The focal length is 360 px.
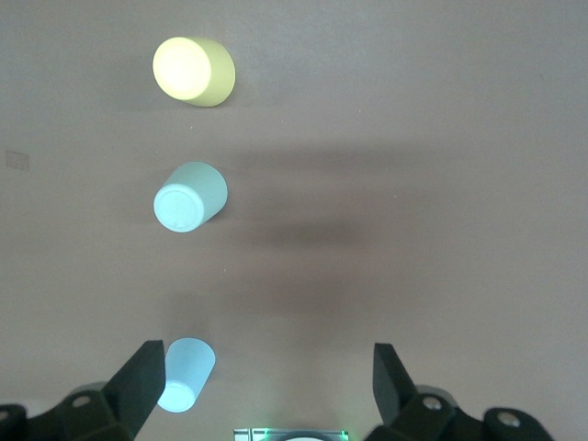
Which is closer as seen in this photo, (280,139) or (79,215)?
(280,139)

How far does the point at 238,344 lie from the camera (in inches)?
21.61

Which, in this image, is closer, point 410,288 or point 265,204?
point 265,204

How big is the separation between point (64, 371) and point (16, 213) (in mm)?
271

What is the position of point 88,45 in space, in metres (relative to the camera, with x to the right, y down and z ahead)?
(-0.241, -0.205, 0.409)

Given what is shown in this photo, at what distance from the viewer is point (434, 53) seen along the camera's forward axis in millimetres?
406

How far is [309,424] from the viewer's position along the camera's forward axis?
23.78 inches

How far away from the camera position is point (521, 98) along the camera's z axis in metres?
0.421

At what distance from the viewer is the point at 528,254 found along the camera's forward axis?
0.490m

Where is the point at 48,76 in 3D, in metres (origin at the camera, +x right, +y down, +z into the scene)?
(-0.297, -0.174, 0.421)

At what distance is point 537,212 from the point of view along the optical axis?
469mm

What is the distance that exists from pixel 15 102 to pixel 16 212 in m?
0.148

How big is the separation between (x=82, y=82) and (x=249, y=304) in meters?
0.360

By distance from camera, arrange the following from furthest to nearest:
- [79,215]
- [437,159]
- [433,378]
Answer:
1. [433,378]
2. [79,215]
3. [437,159]

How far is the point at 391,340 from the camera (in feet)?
1.777

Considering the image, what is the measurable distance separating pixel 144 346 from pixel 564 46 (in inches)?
20.21

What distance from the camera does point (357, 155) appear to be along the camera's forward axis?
447 millimetres

